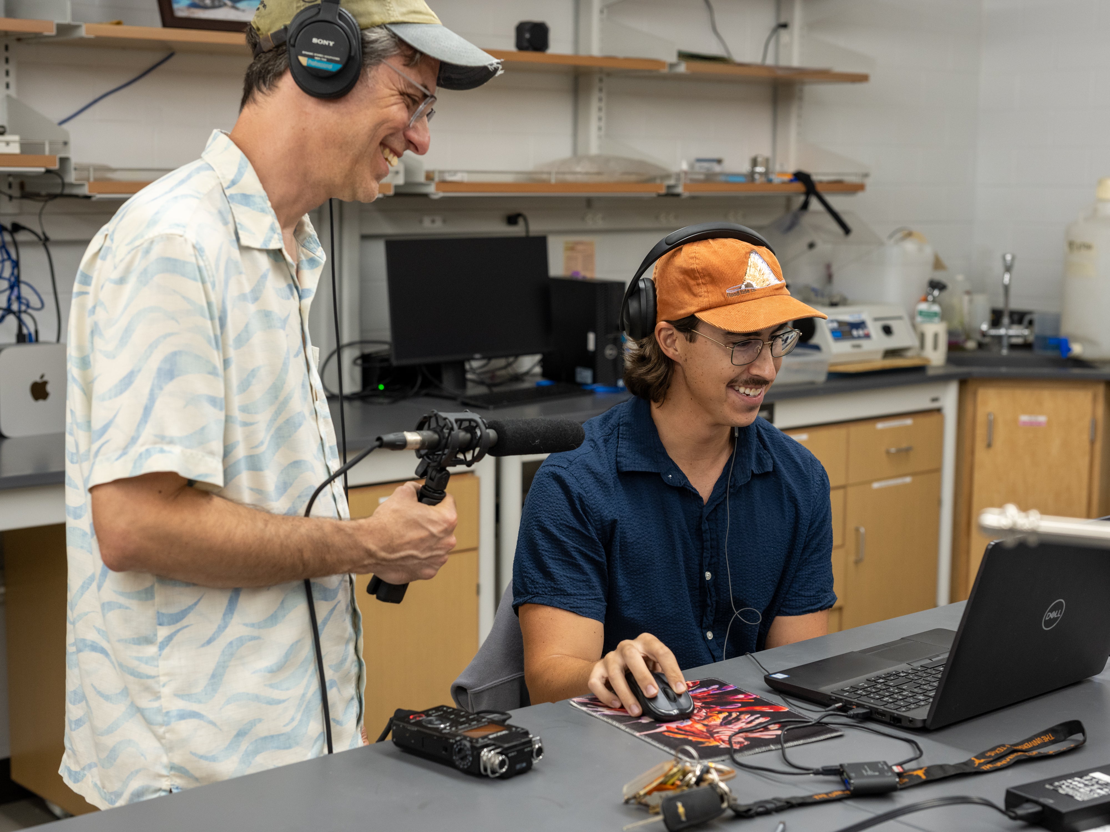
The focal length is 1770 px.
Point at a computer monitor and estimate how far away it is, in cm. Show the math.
Location: (468, 299)
Edge pixels: (390, 301), (550, 296)
Apparent size = sqrt((550 - 390)^2 + (301 - 296)^2) = 160 px
Real size ≈ 41.0 cm
Distance = focal length * real size / apparent size = 1770 * 41.0 / 160 = 453.6 cm
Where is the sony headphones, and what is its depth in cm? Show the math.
Location: (645, 286)
Edge pixels: (621, 316), (733, 223)
Apparent size = sqrt((733 - 621)^2 + (316 - 223)^2) = 146 px
Real size ≈ 24.0 cm
Distance = focal length * real size / apparent size = 1770 * 24.0 / 146 = 291.0 cm
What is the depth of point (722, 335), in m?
2.872
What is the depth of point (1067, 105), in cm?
600.9
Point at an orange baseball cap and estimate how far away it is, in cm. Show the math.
Location: (725, 286)
Edge pixels: (654, 275), (827, 315)
Apparent size = sqrt((827 - 654)^2 + (315 - 275)^2) = 178 px
Real size ≈ 28.7 cm
Distance = focal length * real size / apparent size = 1770 * 28.7 / 178 = 285.4 cm
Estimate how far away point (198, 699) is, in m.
2.421
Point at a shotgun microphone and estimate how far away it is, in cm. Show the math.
Location: (466, 451)
Edge pixels: (366, 586), (571, 420)
Apparent size = sqrt((571 - 366)^2 + (586 - 420)^2) = 264 px
Real size ≈ 34.6 cm
Distance = focal length * real size / apparent size = 1770 * 34.6 / 264 = 232.0 cm
